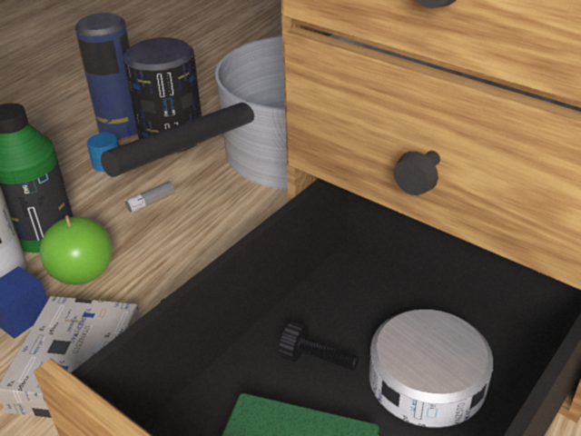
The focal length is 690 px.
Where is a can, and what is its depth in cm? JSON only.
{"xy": [107, 72], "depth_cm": 74.2}
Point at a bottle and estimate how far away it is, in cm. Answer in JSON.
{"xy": [30, 178], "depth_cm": 60.0}
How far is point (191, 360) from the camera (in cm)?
50.2
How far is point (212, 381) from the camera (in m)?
0.514
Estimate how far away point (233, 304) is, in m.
0.520
